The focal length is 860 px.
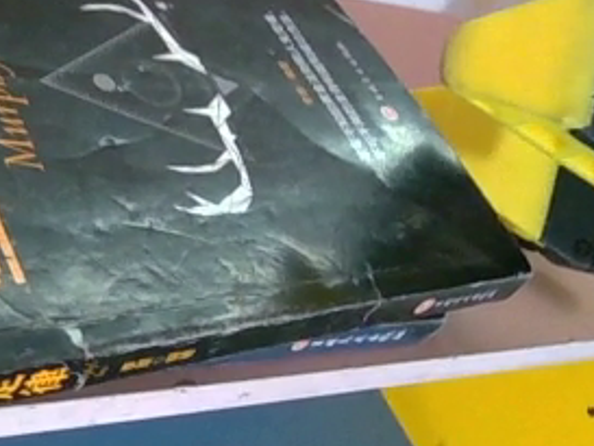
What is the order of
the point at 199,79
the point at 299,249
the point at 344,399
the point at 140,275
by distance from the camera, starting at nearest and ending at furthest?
the point at 140,275 → the point at 299,249 → the point at 199,79 → the point at 344,399

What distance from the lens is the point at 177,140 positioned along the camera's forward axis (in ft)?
0.654

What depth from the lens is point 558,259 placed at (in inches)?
11.71

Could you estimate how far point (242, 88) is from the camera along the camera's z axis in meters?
0.226

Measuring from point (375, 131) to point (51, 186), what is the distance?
4.14 inches

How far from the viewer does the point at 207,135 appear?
20.6 centimetres

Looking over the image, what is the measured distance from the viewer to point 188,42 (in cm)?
22.7

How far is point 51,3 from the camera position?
0.207m

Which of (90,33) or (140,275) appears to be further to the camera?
(90,33)

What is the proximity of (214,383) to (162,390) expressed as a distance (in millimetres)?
14

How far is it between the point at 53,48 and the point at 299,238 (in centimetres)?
7.3

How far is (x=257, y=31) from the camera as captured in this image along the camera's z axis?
249mm

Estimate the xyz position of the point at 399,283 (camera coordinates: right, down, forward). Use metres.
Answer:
(0.023, 0.014, 0.209)

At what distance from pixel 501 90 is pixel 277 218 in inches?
2.30

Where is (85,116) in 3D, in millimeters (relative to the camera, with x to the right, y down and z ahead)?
(-47, -24, 188)

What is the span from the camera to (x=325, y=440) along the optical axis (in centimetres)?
57.9

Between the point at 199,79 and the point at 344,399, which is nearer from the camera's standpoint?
the point at 199,79

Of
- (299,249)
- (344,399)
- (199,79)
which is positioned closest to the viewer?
(299,249)

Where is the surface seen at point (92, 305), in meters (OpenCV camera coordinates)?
(-0.038, 0.016, 0.158)

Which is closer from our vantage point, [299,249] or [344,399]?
[299,249]

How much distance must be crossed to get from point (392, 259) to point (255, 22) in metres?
0.085

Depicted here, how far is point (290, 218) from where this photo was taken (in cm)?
20.3

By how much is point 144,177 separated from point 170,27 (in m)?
0.060
